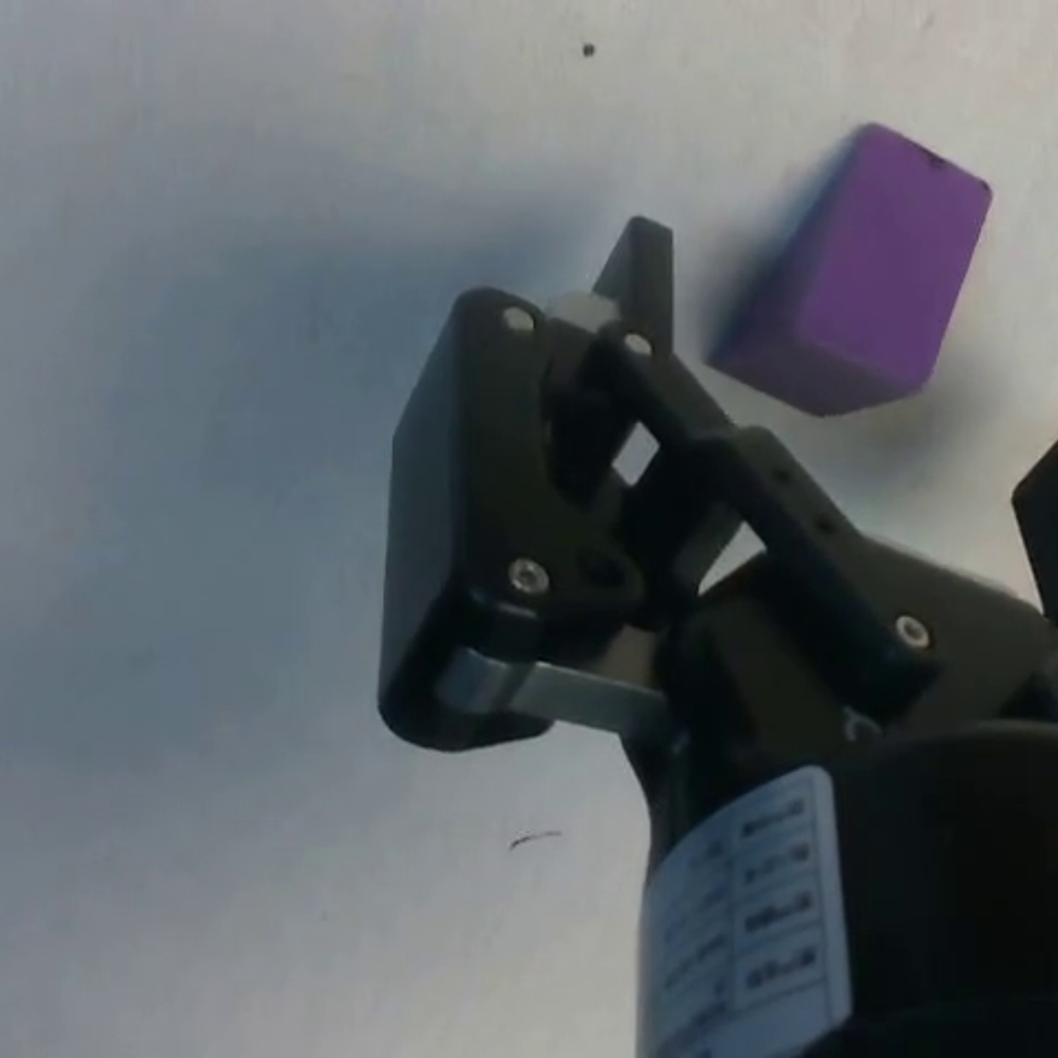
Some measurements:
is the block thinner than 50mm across Yes
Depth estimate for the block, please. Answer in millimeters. 238
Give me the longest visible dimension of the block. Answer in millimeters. 57
